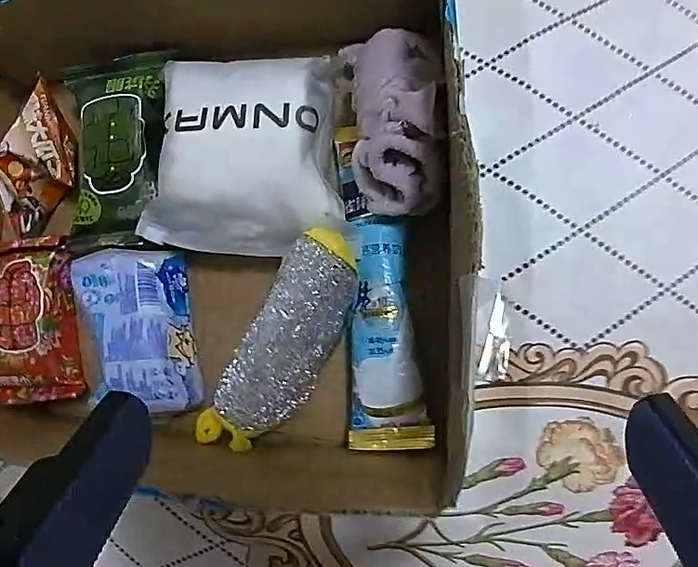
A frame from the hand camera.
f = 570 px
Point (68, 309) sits 33.1 cm from the camera.
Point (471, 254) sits 20.3 cm from the camera.
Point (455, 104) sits 20.8 cm from the camera.
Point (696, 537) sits 7.8 cm from the camera.
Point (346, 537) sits 31.2 cm from the camera.
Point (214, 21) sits 29.7 cm from the camera.
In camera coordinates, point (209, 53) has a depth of 33.1 cm.
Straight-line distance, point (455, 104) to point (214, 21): 16.9 cm.
